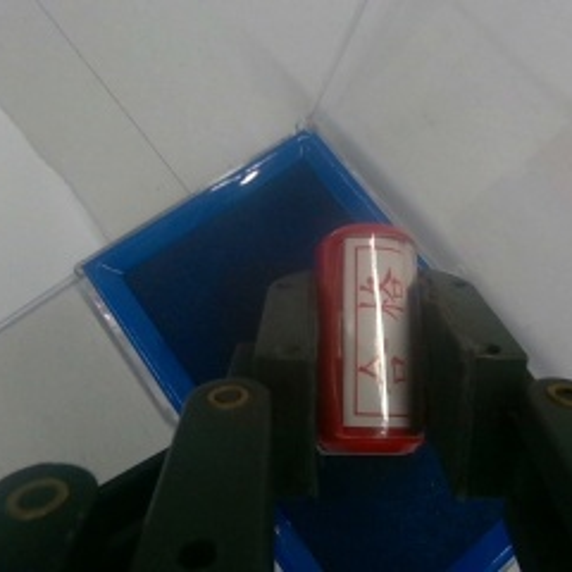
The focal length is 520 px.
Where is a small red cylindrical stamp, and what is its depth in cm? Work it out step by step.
Position in the image: (365, 256)
Opposite edges: (366, 224), (370, 453)
Apparent span = √((370 − 366)² + (453 − 224)²) = 229 px
Actual span ≈ 4.0 cm
Distance from the camera = focal length × actual span / apparent span = 520 × 4.0 / 229 = 9.1 cm
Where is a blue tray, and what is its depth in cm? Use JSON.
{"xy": [182, 277], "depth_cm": 15.0}
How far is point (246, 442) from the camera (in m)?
0.062
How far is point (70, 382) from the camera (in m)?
0.153
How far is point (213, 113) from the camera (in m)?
0.187
